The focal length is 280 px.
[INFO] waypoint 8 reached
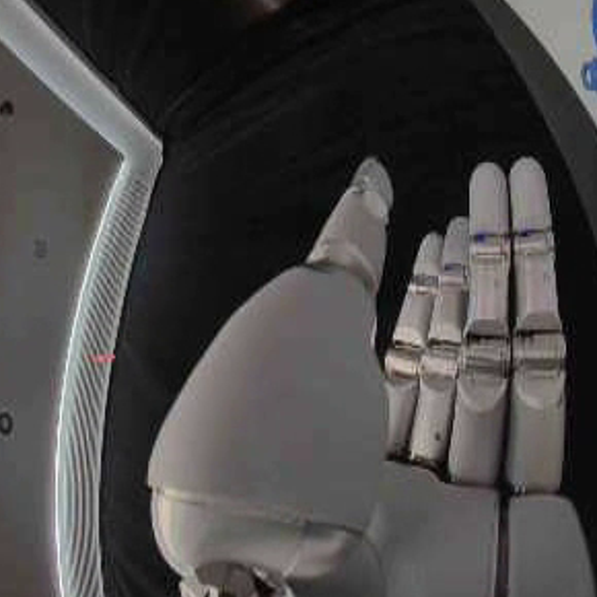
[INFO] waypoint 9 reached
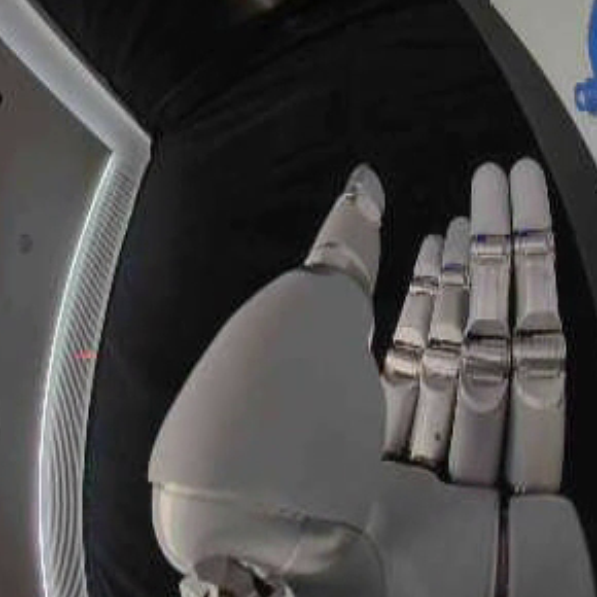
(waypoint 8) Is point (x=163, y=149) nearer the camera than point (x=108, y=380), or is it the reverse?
Point (x=108, y=380) is closest.
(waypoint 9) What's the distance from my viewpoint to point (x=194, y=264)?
1.12 metres, roughly.
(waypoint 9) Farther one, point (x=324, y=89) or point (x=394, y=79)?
I think point (x=324, y=89).
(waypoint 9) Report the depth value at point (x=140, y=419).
It's roughly 1.14 metres from the lens.
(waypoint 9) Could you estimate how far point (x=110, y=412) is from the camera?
About 1.32 metres.
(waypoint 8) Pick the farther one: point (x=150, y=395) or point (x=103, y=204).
That's point (x=103, y=204).
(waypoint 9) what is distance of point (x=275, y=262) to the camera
0.85 metres from the camera.
